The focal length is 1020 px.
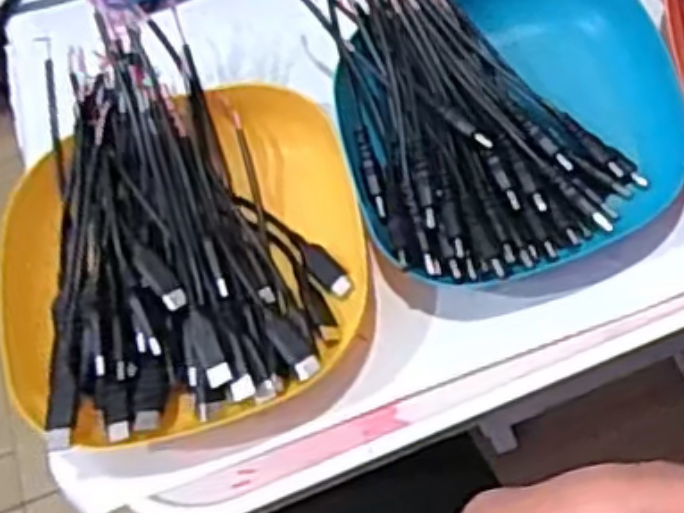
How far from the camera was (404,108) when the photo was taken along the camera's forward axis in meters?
0.42

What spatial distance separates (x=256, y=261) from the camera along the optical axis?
43.9cm

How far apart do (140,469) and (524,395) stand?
150 millimetres

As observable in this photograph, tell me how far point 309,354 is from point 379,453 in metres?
0.05

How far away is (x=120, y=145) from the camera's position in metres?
0.45

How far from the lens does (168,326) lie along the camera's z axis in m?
0.43

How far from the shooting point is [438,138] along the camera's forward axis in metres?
0.42

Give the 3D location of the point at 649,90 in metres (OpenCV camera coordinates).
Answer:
(0.126, -0.069, 0.410)

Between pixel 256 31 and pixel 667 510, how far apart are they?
0.34 meters

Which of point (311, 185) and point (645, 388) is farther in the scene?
point (645, 388)

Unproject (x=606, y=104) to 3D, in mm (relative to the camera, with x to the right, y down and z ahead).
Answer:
(111, -64, 422)

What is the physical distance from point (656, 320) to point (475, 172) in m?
0.10

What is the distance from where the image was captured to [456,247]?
1.325ft

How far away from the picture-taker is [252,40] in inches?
19.42

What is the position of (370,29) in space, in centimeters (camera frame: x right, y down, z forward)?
(1.2, -9.6, 43.9)

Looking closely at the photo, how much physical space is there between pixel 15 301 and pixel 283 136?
118mm

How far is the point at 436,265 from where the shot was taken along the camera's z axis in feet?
1.33

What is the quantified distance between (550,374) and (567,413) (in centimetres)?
50.8

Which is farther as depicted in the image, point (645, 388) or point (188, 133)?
point (645, 388)

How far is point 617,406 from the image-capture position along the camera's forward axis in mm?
887
